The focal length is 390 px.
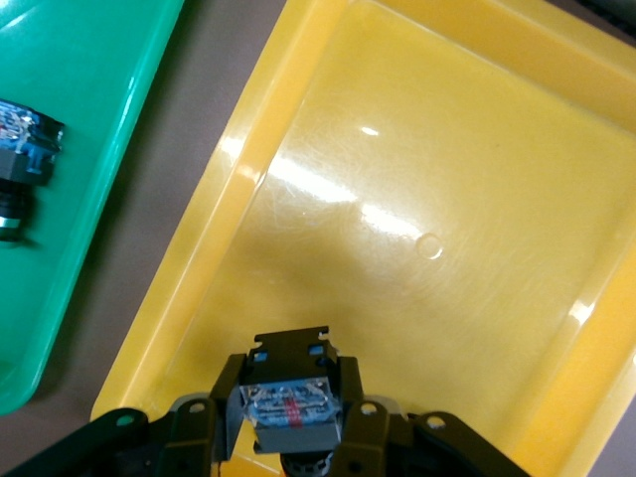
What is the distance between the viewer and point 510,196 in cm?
22.8

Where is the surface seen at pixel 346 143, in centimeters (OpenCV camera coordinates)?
(1.5, -5.7, 22.5)

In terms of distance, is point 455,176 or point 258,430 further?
point 455,176

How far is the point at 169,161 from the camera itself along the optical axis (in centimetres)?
22.7

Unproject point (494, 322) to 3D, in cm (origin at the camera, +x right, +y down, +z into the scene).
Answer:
(10.7, 5.1, 23.5)

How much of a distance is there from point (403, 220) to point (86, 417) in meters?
0.23

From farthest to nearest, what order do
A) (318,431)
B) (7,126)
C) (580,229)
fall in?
(580,229) > (7,126) > (318,431)

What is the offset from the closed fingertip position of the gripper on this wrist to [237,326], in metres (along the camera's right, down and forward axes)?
(-0.040, -0.007, 0.070)

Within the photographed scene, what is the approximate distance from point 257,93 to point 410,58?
94mm

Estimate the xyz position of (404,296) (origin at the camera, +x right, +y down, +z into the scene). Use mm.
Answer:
(51, 34, 233)

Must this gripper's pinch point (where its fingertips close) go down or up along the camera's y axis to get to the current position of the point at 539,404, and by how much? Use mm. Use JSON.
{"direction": "down", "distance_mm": 42}

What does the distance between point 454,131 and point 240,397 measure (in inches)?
7.21

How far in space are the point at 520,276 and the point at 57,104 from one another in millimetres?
294

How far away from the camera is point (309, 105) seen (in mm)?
223

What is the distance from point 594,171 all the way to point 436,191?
3.75 inches

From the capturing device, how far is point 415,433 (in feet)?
0.36

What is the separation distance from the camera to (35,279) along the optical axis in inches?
9.11

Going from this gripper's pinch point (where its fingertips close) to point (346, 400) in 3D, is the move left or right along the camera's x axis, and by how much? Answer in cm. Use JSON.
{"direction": "right", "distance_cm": 1.9}

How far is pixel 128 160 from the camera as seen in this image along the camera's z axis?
8.92 inches

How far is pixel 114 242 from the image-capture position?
0.23 meters

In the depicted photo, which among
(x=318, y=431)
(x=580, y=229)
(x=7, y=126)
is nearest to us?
(x=318, y=431)

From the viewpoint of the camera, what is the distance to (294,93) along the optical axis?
21.5 centimetres

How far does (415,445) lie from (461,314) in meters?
0.14

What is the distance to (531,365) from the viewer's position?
23.7cm

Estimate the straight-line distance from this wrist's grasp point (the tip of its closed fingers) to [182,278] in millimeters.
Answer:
88

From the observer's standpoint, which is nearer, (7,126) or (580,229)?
(7,126)

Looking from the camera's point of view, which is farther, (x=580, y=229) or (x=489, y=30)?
(x=580, y=229)
